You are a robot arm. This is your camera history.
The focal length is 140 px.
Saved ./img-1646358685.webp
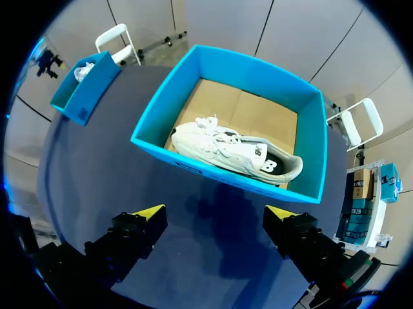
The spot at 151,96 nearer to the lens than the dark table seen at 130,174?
No

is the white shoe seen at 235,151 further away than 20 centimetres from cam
Yes

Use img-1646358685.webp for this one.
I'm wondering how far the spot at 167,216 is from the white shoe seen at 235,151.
23.4 centimetres

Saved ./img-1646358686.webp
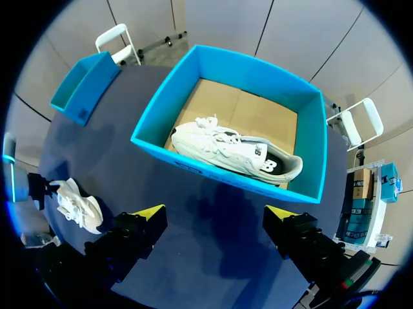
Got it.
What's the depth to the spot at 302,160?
30.2 centimetres

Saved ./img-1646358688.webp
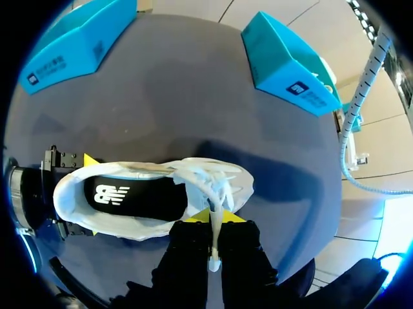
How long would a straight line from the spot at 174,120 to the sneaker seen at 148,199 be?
14.3 centimetres

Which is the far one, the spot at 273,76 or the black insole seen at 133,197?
The spot at 273,76

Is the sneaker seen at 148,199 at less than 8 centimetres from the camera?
No

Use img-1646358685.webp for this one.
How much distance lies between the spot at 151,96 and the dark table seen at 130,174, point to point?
25.9 centimetres

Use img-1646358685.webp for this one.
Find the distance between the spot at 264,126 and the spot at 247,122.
5.0 centimetres

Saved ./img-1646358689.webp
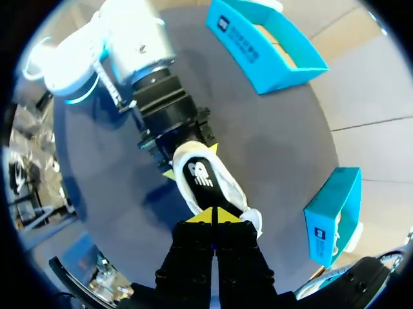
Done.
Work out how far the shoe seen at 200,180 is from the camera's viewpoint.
26.3 centimetres

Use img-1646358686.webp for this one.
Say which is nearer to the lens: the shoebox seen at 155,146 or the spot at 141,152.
The shoebox seen at 155,146

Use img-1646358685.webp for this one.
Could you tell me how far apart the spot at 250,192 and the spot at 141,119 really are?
30.0 centimetres

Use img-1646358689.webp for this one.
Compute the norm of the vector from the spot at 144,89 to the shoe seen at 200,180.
19.0 centimetres

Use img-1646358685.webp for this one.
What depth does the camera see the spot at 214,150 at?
25.6 centimetres

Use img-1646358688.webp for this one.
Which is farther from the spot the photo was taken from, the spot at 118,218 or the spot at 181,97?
The spot at 181,97

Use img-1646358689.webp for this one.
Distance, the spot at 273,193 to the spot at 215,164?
22.5 centimetres

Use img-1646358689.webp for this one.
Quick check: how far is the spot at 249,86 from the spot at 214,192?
30.5 centimetres

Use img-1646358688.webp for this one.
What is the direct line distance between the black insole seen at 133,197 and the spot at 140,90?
19.6 centimetres

